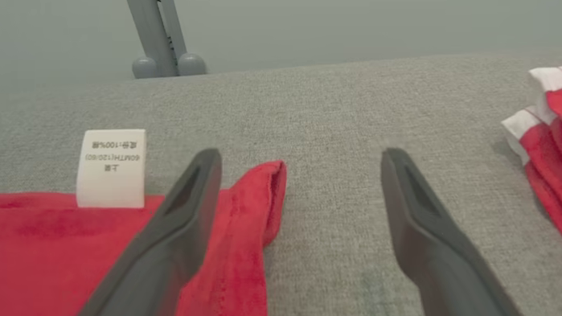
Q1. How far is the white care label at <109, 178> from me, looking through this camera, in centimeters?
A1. 15.3 cm.

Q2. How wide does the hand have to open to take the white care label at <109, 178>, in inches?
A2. Just about 1.0 in.

